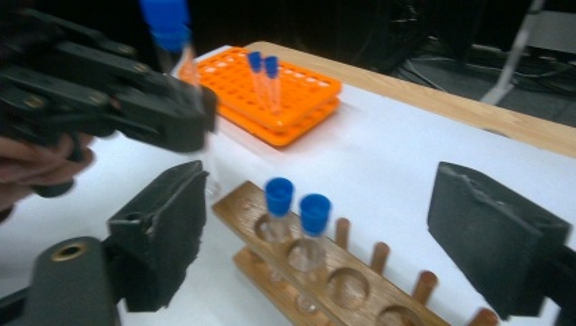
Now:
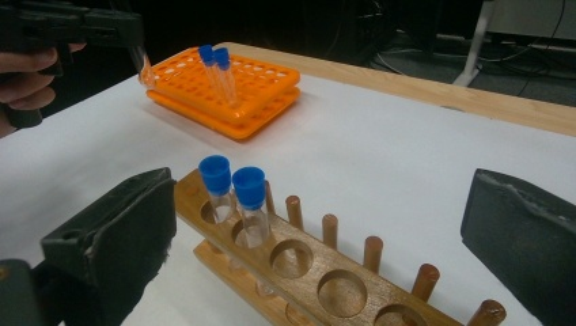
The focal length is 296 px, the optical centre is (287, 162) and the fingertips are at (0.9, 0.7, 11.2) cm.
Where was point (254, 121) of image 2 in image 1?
[294, 129]
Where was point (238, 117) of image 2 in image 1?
[280, 125]
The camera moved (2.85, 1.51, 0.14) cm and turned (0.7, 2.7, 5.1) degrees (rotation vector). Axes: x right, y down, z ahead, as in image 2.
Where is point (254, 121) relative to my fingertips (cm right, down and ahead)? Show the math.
In image 1: (294, 129)
Lens distortion: small
Without the rotation = (294, 129) rotated by (-0.7, -2.7, -5.1) degrees = (277, 133)
Disparity in x = 277 - 254 = 23 px
Pixels from centre = 277 - 287 = -10 px
Depth = (focal length × move right - pixels from centre × move ahead) / disparity = (296 × 2.85 - (-10) × 0.14) / 23 = (843.6 - (-1.4)) / 23 = 845 / 23 = 36.7 cm
Right of the camera = (x - centre x) × depth / focal length = (254 - 287) × 36.7 / 296 = -4.1 cm
Down from the camera = (y - centre y) × depth / focal length = (121 - 162) × 36.7 / 296 = -5.1 cm
From the fingertips = (right, down, depth) - fingertips = (-4.1, -5.1, 36.7) - (0.9, 0.7, 11.2) = (-5.0, -5.8, 25.5) cm
Would the fingertips close on that exact spot? no
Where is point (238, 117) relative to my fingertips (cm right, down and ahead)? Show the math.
In image 1: (280, 125)
Lens distortion: small
Without the rotation = (280, 125) rotated by (-0.7, -2.7, -5.1) degrees = (263, 130)
Disparity in x = 263 - 238 = 25 px
Pixels from centre = 263 - 287 = -24 px
Depth = (focal length × move right - pixels from centre × move ahead) / disparity = (296 × 2.85 - (-24) × 0.14) / 25 = (843.6 - (-3.36)) / 25 = 846.96 / 25 = 33.9 cm
Right of the camera = (x - centre x) × depth / focal length = (238 - 287) × 33.9 / 296 = -5.6 cm
Down from the camera = (y - centre y) × depth / focal length = (117 - 162) × 33.9 / 296 = -5.2 cm
From the fingertips = (right, down, depth) - fingertips = (-5.6, -5.2, 33.9) - (0.9, 0.7, 11.2) = (-6.5, -5.9, 22.7) cm
Would the fingertips close on that exact spot? no
